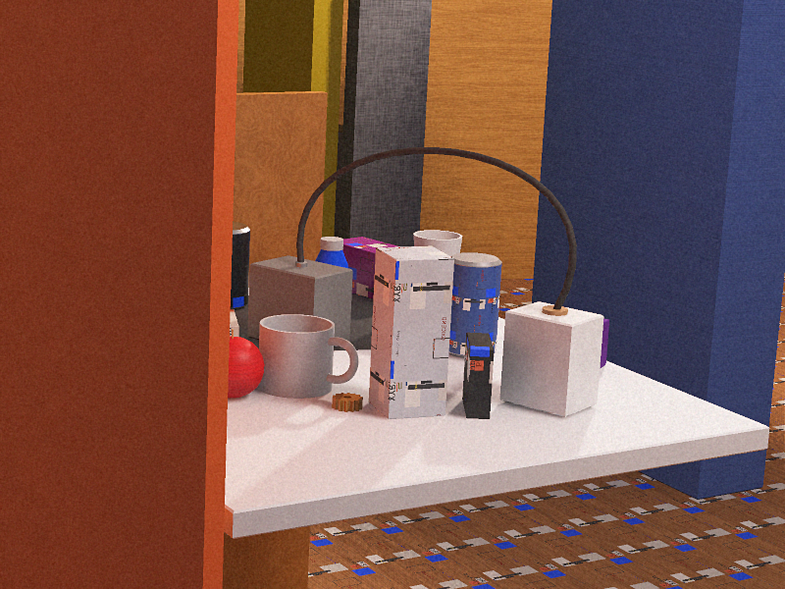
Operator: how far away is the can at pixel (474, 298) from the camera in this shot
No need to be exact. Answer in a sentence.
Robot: The estimated depth of the can at pixel (474, 298) from the camera is 7 feet.
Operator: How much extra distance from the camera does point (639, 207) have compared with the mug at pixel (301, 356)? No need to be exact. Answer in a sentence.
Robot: Behind the mug at pixel (301, 356), at a greater camera distance, sits point (639, 207), by 6 feet.
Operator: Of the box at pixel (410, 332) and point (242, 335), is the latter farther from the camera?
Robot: Yes.
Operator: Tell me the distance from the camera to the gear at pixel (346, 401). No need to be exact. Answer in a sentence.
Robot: The distance between the camera and the gear at pixel (346, 401) comes out to 6 feet.
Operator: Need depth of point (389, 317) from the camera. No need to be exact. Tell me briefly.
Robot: The scene depth at point (389, 317) is 6 feet.
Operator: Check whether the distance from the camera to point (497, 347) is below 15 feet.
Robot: Yes.
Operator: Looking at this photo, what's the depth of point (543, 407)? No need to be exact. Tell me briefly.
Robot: The z-distance from the camera to point (543, 407) is 7 feet.
